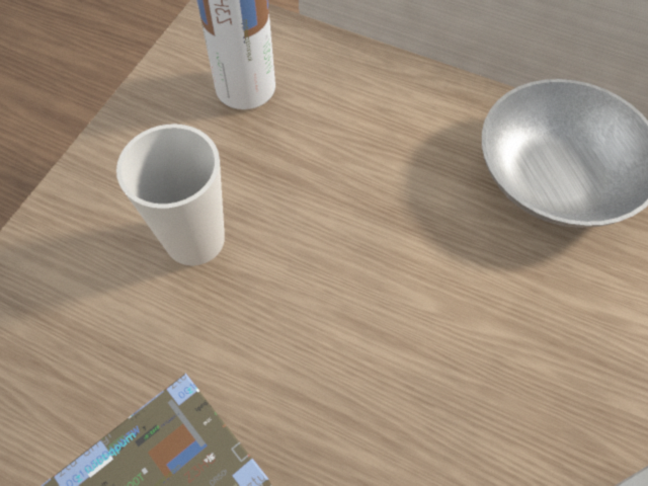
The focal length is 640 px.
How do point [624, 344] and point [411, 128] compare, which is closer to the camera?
Point [624, 344].
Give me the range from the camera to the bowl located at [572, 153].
53.3 cm.
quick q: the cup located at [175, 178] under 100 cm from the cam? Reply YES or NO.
YES.
